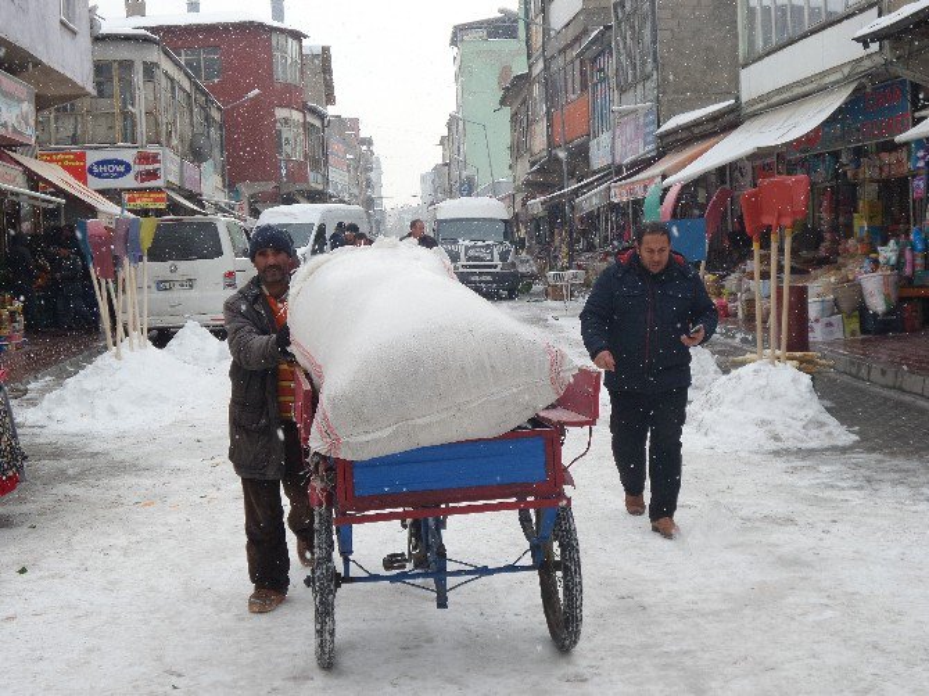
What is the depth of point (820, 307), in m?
16.016
